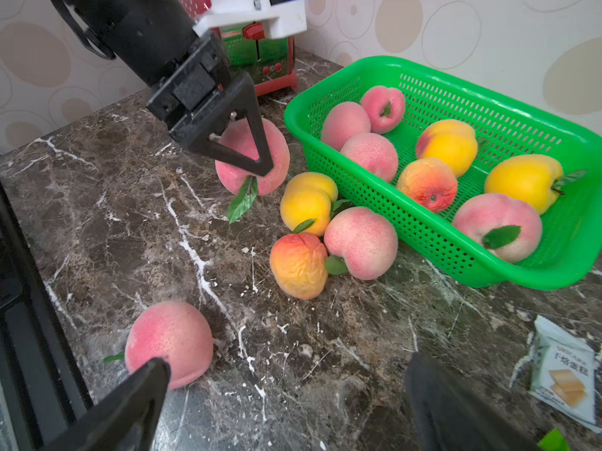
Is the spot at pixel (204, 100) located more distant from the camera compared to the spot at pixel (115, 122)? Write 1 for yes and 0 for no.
0
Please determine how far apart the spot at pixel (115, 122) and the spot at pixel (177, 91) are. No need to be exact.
19 inches
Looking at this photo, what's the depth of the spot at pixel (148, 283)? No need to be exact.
13 inches
